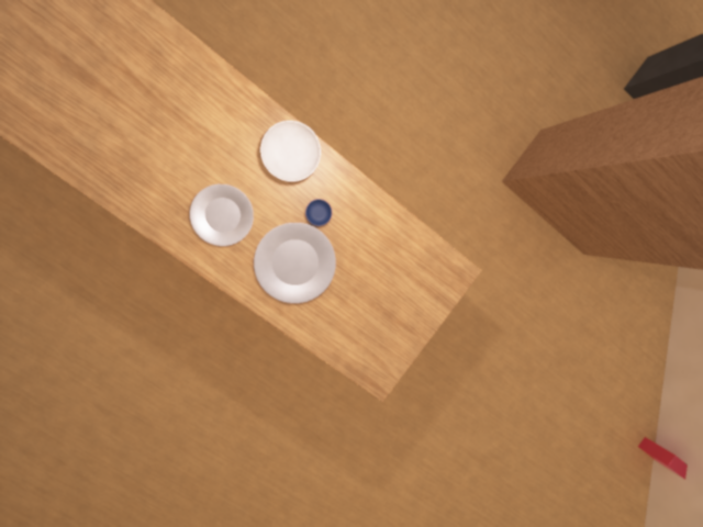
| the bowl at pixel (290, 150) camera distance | 1.43 metres |
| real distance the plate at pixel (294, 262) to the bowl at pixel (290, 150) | 0.37 metres |
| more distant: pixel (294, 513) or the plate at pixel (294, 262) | pixel (294, 513) |
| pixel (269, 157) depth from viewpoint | 1.41 metres |
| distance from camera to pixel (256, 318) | 2.25 metres |
